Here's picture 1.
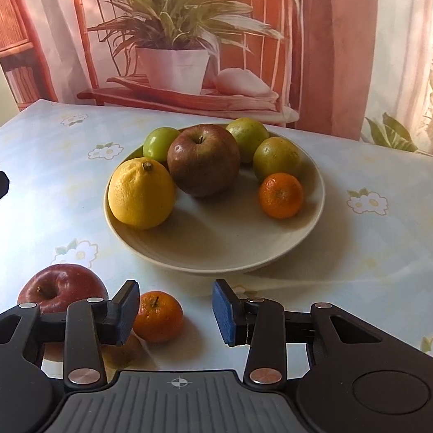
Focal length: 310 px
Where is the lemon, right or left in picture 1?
left
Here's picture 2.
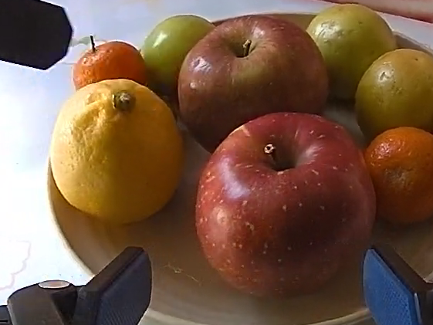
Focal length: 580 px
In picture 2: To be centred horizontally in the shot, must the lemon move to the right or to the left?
right
